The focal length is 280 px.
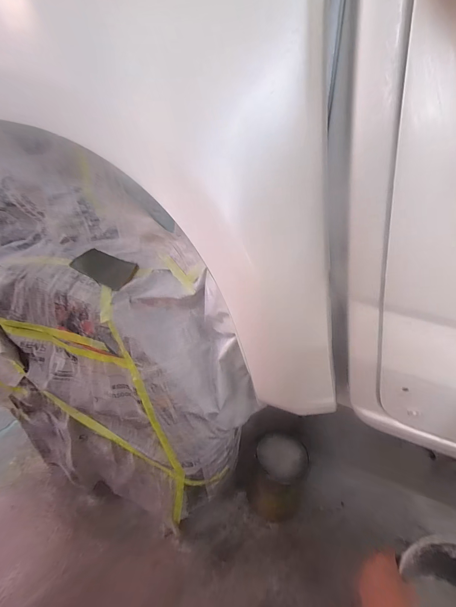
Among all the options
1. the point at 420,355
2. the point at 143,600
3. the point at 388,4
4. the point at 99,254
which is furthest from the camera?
the point at 143,600

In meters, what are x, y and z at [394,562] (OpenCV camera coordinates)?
(0.292, 0.456, 0.483)

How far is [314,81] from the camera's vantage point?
30.2 centimetres

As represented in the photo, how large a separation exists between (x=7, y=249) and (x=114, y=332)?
47.0cm

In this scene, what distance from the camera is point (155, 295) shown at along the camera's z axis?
20.82 inches

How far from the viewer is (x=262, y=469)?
0.77 m

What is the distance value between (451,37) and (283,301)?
31.3cm

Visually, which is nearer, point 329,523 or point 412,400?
point 412,400

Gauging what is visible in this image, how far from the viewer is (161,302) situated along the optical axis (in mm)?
527

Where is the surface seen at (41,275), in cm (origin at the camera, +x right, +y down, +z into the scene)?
(-37.0, -5.5, 54.7)

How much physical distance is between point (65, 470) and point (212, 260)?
0.97 meters

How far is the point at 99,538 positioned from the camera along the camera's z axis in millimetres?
782

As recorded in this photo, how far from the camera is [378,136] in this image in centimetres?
30.1

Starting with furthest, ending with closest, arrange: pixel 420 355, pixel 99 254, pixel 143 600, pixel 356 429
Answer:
pixel 356 429 > pixel 143 600 > pixel 99 254 > pixel 420 355

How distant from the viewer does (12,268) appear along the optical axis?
59.6 cm

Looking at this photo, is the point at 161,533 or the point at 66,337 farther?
the point at 161,533

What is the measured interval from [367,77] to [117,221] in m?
0.47

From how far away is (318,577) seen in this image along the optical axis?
0.73 metres

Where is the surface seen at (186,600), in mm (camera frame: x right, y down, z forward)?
(-102, 737, 682)

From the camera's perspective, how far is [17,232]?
2.218 ft

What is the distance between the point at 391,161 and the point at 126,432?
75.0 cm

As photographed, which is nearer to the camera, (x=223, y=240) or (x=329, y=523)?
(x=223, y=240)

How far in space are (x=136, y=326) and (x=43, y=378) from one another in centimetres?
35.0
